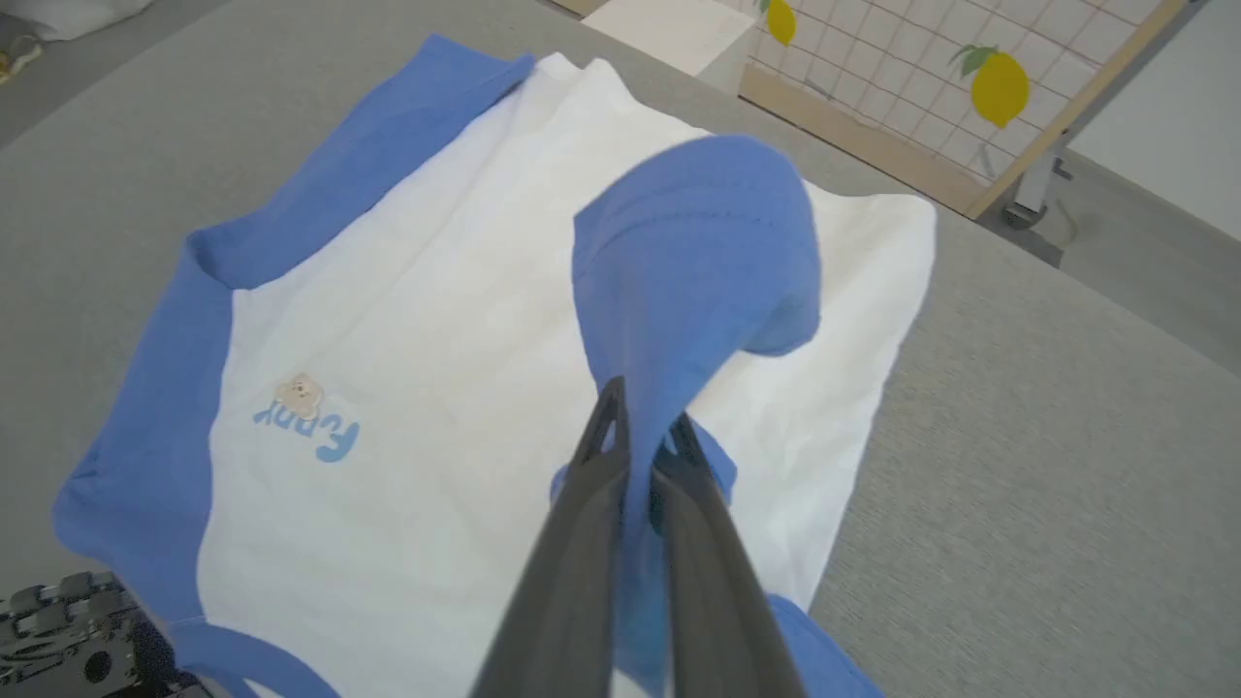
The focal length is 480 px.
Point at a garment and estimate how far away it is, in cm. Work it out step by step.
Pixel: (436, 320)
Endpoints: (141, 343), (869, 430)
Span in the image = sqrt((869 - 141)^2 + (430 - 343)^2) = 733 px
Actual span ≈ 39.7 cm
Distance = focal length * actual span / span in the image = 480 * 39.7 / 733 = 26.0 cm
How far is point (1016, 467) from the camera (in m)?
0.247
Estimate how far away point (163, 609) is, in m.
0.204
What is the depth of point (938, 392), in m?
0.263
